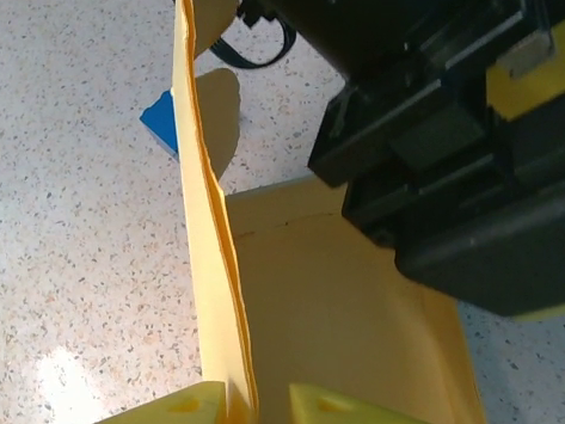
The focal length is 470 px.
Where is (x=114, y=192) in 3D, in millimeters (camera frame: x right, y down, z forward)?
(-114, -13, 311)

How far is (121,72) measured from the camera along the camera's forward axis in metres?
0.354

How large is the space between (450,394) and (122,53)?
0.326 metres

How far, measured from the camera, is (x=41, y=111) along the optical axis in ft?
1.159

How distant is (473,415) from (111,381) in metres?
0.191

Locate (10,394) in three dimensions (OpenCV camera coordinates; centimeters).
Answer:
(-16.4, 11.0, 26.5)

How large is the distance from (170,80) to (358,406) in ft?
1.016

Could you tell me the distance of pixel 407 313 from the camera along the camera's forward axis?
0.242 metres

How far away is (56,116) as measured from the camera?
34.8 centimetres

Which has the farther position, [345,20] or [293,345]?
[293,345]

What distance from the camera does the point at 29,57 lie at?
0.380 metres

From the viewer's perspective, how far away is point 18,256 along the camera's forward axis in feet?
0.996

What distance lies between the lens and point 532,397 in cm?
22.4

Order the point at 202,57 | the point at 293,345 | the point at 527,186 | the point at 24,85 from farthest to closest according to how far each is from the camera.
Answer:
the point at 24,85, the point at 202,57, the point at 293,345, the point at 527,186

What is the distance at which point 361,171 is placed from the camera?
124 millimetres

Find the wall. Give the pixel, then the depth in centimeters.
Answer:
(213, 250), 9.8 centimeters

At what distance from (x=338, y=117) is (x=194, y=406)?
0.086 meters

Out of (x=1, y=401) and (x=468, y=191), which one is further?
(x=1, y=401)
